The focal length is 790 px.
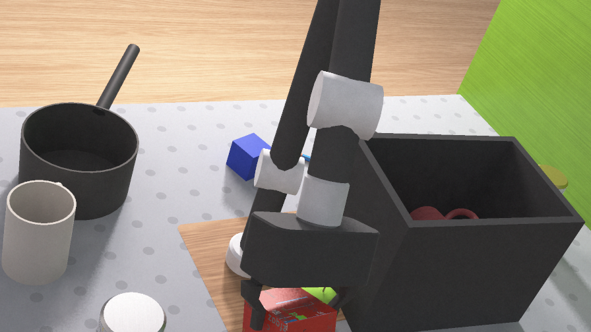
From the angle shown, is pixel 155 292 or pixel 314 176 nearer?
pixel 314 176

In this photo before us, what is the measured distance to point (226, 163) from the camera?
137.7 cm

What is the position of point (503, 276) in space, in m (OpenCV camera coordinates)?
(0.306, 0.163, 1.169)

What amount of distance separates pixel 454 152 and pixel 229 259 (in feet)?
1.265

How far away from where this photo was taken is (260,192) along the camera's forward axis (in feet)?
3.632

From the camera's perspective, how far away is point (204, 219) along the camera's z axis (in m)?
1.252

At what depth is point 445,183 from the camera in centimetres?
128.4

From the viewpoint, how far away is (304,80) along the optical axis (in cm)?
99.9

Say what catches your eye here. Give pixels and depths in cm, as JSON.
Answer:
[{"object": "cube", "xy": [246, 155], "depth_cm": 133.7}, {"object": "mug", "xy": [37, 242], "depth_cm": 101.0}, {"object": "pot", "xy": [84, 147], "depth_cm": 128.9}]

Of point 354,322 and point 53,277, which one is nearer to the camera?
point 53,277

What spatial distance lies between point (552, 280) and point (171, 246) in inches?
26.19

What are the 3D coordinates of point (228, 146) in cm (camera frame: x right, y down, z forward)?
(-12.0, -3.5, 142.2)

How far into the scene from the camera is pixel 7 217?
3.309 feet

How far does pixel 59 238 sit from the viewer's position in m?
1.025

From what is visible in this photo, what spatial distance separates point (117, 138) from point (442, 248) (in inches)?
21.20

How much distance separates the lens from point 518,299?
48.25 inches

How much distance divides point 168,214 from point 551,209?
58.3 cm

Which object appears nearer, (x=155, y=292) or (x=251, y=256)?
(x=251, y=256)
